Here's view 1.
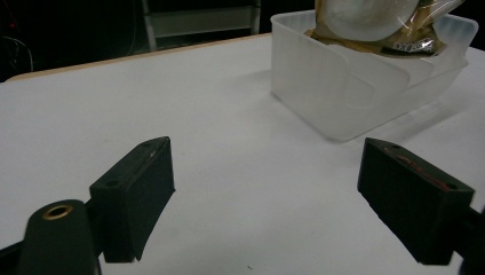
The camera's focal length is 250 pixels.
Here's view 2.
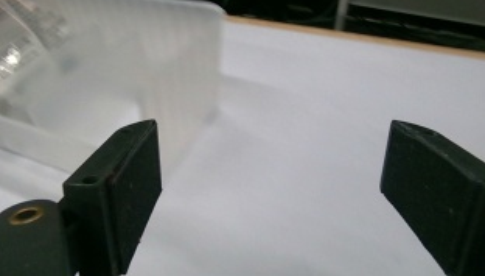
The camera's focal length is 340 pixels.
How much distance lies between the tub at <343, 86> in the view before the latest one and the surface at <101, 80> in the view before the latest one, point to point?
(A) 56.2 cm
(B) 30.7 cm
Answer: (B) 30.7 cm
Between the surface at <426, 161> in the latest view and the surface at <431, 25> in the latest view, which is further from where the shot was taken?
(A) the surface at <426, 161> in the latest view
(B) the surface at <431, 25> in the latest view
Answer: (B) the surface at <431, 25> in the latest view
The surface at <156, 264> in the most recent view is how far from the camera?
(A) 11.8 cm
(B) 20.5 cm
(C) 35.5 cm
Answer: (B) 20.5 cm
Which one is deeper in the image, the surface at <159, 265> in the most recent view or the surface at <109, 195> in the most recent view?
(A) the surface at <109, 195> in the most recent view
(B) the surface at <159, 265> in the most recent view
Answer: (B) the surface at <159, 265> in the most recent view
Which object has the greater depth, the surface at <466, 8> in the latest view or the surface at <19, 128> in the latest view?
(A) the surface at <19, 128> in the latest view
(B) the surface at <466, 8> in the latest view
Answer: (B) the surface at <466, 8> in the latest view
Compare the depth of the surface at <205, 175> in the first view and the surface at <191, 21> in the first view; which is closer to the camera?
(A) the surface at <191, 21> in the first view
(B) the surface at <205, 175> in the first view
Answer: (B) the surface at <205, 175> in the first view
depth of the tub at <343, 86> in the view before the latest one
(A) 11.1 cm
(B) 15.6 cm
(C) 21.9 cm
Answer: (C) 21.9 cm
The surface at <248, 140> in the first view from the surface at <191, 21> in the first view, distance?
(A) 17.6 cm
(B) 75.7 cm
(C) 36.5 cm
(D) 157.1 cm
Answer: (D) 157.1 cm
